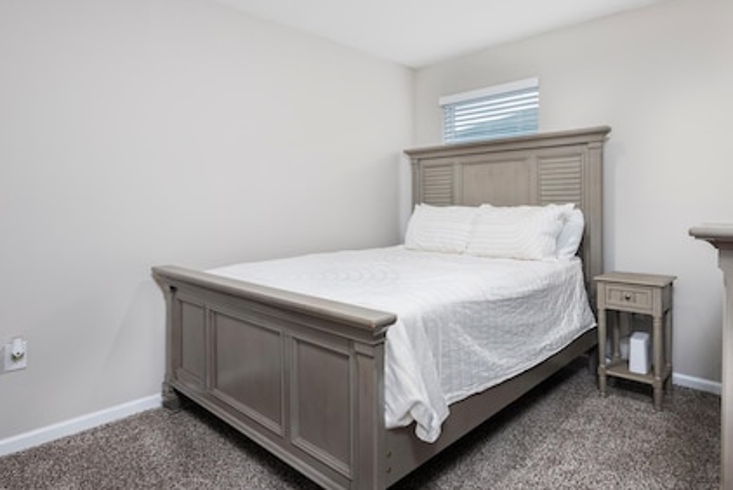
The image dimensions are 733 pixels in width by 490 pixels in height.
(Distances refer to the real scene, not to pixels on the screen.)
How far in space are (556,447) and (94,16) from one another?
3081 millimetres

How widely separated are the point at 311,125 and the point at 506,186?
59.3 inches

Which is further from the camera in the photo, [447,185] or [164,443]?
[447,185]

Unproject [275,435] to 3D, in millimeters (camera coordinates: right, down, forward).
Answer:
(-360, 753, 1870)

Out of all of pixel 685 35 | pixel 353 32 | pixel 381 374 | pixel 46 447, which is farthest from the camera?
pixel 353 32

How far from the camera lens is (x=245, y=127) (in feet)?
9.66

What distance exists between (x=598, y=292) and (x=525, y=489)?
133 centimetres

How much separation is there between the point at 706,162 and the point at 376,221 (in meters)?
2.30

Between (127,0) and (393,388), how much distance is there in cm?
241

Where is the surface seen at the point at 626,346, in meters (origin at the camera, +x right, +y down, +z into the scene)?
(1.67, 0.65, 2.95)

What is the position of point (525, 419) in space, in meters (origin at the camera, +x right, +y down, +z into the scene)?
(0.82, 0.90, 2.39)

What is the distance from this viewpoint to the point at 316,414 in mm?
1674

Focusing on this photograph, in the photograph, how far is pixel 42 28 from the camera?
218 centimetres

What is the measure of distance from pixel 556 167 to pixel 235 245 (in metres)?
2.22

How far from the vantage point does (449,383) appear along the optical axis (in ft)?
5.90

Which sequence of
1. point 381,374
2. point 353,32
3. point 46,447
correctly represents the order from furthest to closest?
point 353,32 → point 46,447 → point 381,374

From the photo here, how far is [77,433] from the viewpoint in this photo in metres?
2.34

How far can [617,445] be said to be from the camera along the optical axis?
212 centimetres

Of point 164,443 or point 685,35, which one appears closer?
point 164,443

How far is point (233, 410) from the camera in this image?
82.7 inches

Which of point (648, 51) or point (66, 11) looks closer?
point (66, 11)

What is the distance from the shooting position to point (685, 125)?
8.84 feet

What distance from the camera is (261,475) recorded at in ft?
6.39
